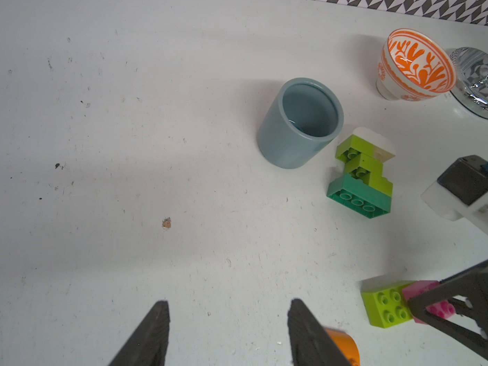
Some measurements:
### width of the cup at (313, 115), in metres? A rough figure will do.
Around 0.07 m across.

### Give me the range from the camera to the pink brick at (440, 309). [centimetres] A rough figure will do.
22 cm or so.

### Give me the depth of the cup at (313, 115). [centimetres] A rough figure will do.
28 cm or so.

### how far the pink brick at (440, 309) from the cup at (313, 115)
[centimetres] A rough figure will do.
Somewhere around 22 cm.

